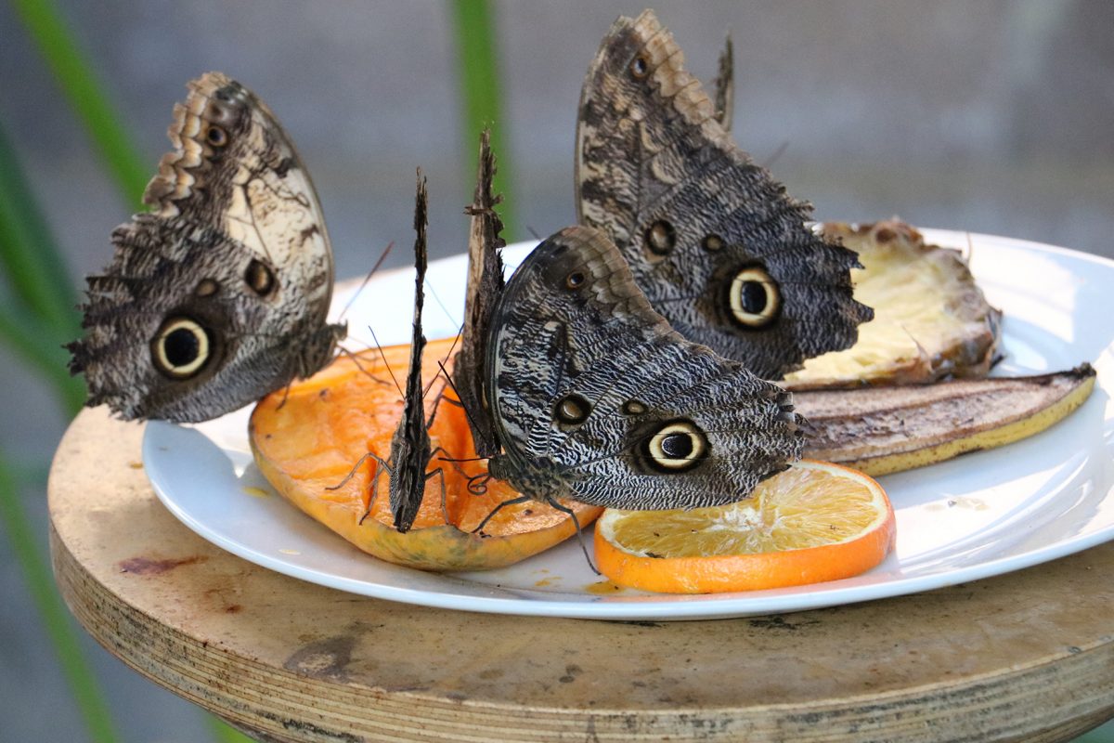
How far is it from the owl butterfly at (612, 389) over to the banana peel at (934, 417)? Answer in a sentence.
They're about 4.1 inches apart.
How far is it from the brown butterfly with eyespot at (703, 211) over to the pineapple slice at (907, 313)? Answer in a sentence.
They're about 3.8 inches apart.
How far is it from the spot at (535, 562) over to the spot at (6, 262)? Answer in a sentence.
They're about 9.3 inches apart.
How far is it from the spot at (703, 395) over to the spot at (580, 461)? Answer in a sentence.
They're about 1.3 inches apart.
